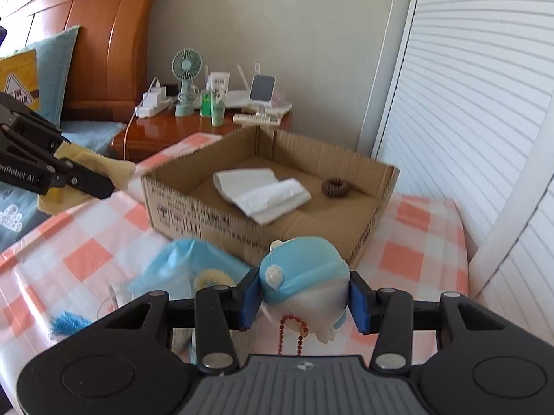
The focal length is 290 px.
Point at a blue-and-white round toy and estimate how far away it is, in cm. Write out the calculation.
Location: (305, 276)
Edge pixels: (261, 261), (347, 301)
Apparent size = √((347 - 261)² + (301 - 261)²) = 95 px
Physical size ≈ 4.4 cm
Distance from the camera = focal length · physical size / apparent size = 290 · 4.4 / 95 = 13.4 cm
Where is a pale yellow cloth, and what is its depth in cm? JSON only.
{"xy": [119, 171], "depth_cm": 19.5}
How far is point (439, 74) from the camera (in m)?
0.605
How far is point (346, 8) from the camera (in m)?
0.817
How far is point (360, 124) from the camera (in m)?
1.065
